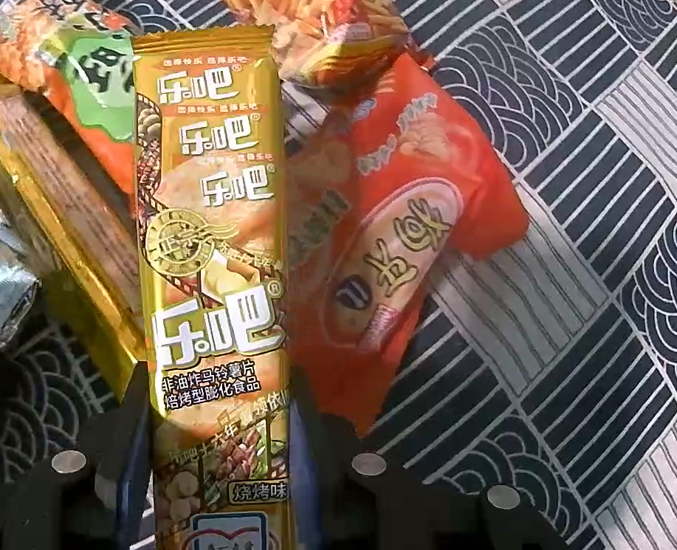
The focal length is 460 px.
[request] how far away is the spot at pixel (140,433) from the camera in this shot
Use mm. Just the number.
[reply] 82
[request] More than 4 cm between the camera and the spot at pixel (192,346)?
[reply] yes
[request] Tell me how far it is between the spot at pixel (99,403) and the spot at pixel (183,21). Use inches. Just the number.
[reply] 8.1
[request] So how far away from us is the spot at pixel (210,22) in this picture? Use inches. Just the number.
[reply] 8.4
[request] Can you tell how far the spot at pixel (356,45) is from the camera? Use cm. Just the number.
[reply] 16.6
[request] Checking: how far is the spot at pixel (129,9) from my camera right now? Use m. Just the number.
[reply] 0.215
